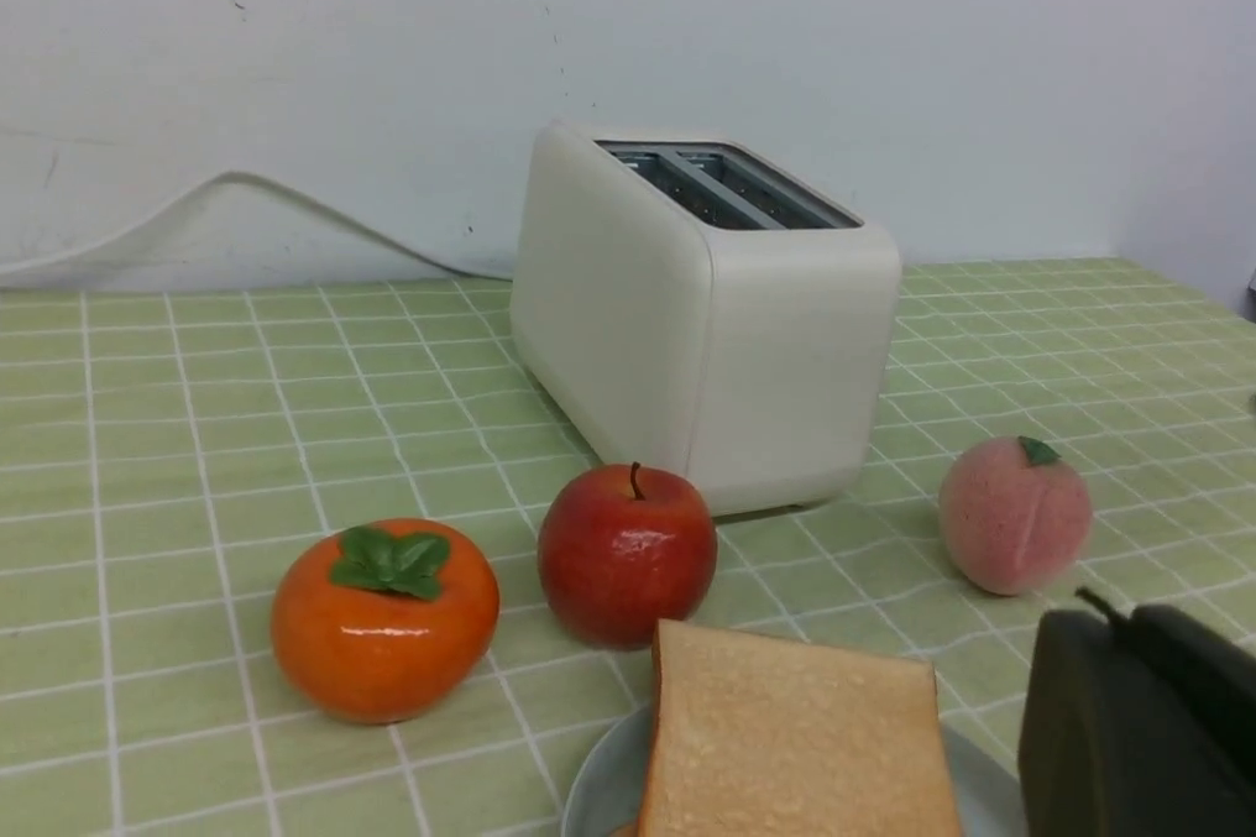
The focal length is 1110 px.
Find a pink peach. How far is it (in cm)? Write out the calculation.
Position in the image: (1014, 514)
Edge pixels: (990, 439), (1040, 589)
Apparent size = √((1040 − 990)² + (589 − 439)²) = 158 px
Physical size ≈ 7.7 cm
Depth = focal length × physical size ÷ apparent size = 1110 × 7.7 ÷ 158 = 54.1 cm
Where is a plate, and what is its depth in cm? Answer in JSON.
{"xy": [600, 786], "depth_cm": 40.1}
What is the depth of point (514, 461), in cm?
60.8
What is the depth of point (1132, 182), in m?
1.134
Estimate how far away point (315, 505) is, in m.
0.542
